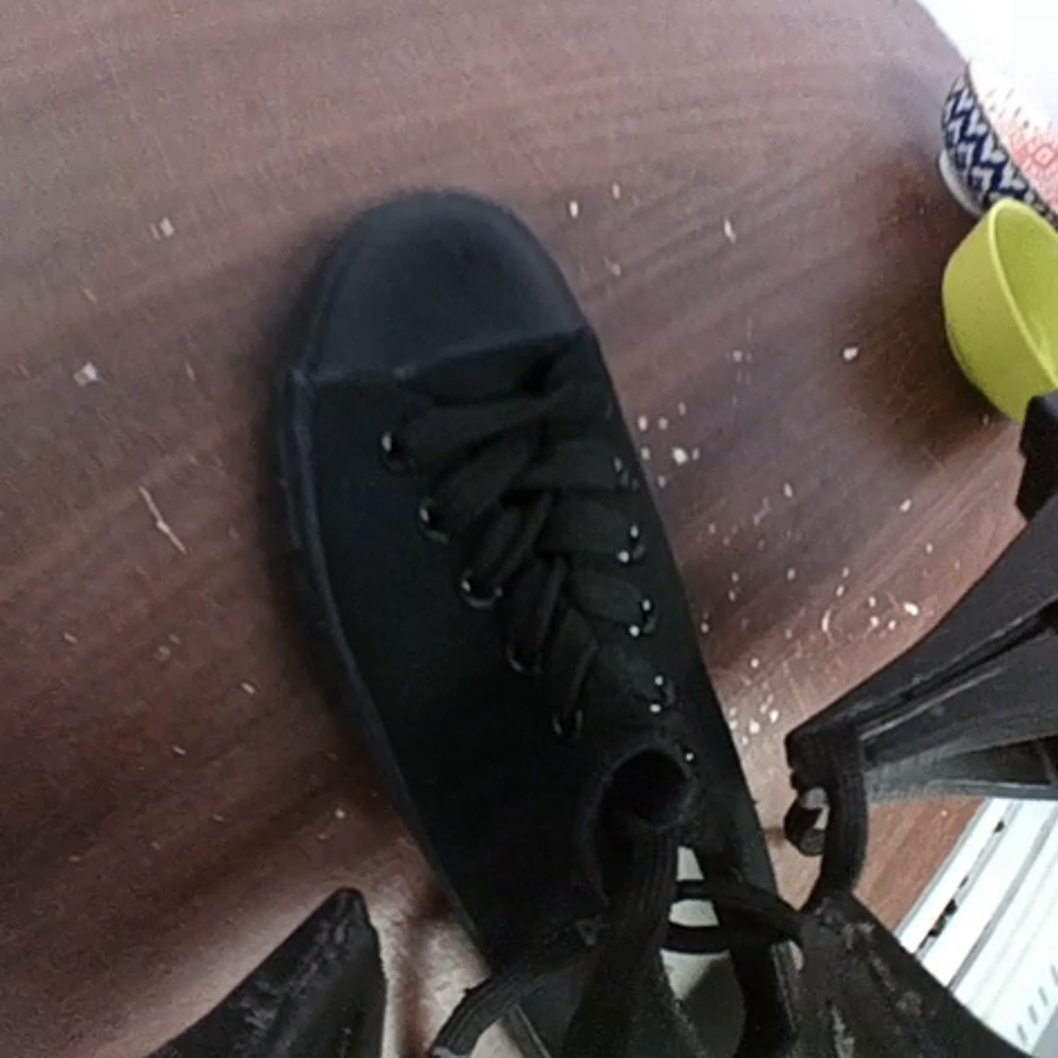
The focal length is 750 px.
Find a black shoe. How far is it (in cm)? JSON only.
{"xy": [493, 598], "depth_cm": 15.0}
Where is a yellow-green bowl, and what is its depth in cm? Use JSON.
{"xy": [1009, 336], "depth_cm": 27.0}
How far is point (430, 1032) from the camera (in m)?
0.160
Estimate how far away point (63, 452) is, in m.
0.151
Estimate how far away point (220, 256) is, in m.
0.179
